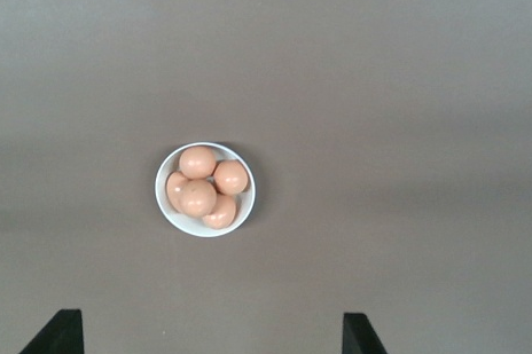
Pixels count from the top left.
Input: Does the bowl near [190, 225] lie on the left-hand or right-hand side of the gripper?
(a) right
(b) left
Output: (b) left
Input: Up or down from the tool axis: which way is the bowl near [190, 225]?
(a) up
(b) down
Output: (b) down
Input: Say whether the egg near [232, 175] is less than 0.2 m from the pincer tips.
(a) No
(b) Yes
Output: (a) No
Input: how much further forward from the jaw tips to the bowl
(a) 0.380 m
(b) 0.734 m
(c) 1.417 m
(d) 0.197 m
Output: (a) 0.380 m
